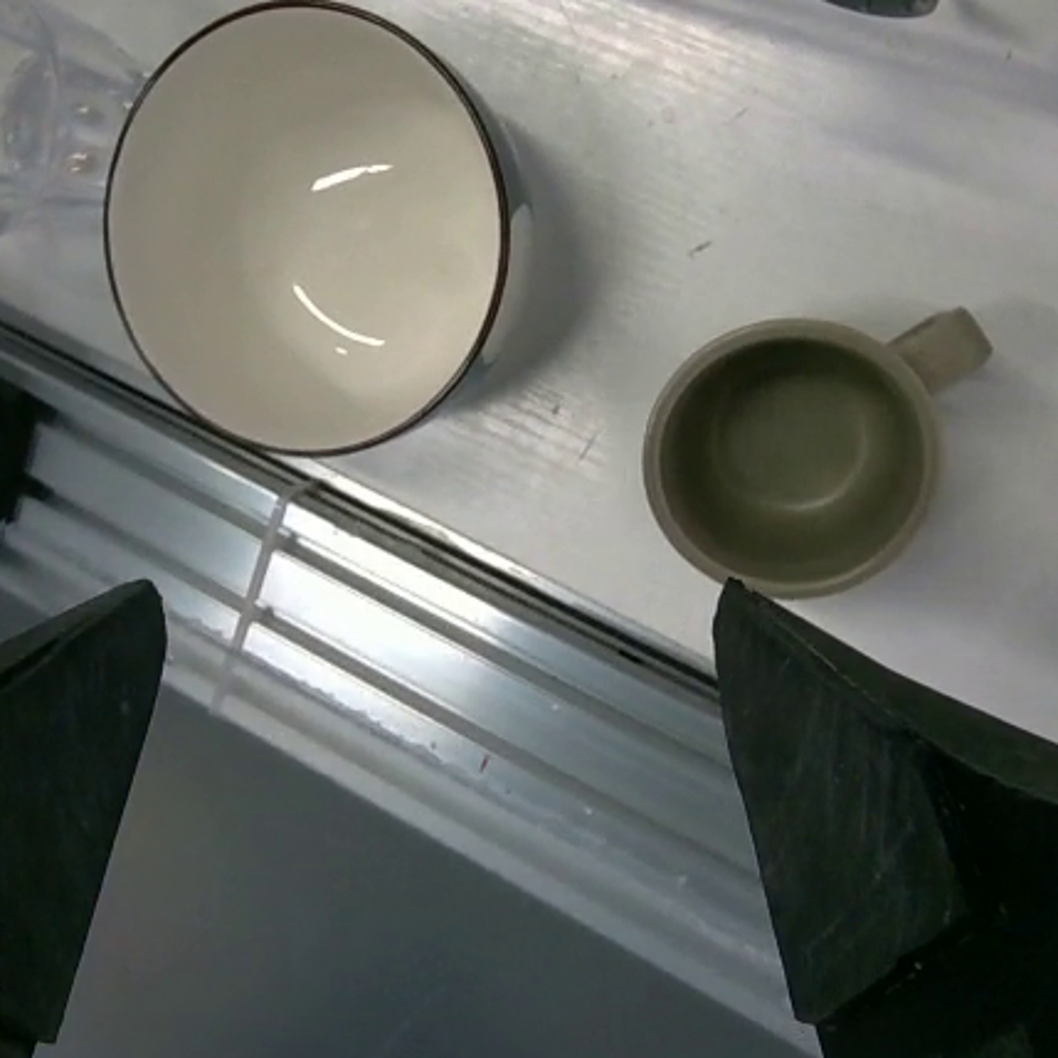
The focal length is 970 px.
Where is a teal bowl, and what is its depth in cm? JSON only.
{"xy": [314, 213], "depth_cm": 30.8}
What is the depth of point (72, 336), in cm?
35.0
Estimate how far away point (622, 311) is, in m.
0.283
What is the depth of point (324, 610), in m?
0.335
